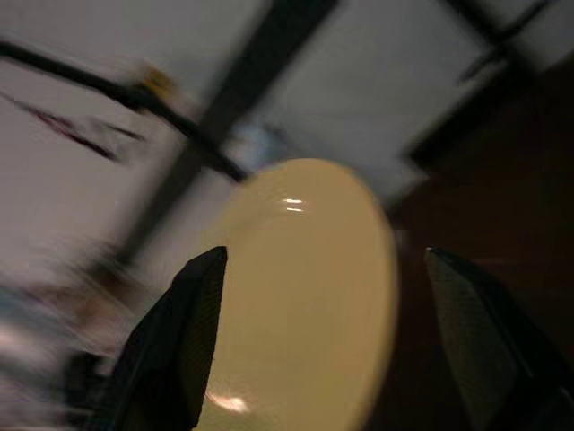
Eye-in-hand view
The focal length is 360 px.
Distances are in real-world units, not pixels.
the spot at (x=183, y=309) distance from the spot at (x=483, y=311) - 0.063 m
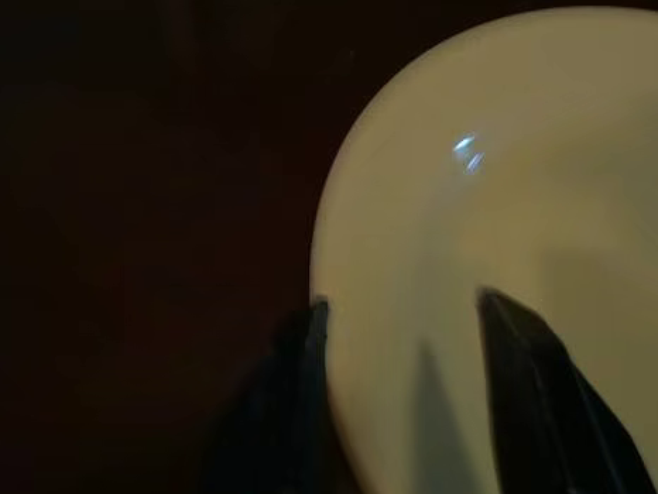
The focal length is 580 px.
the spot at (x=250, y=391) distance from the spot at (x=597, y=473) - 0.046 m
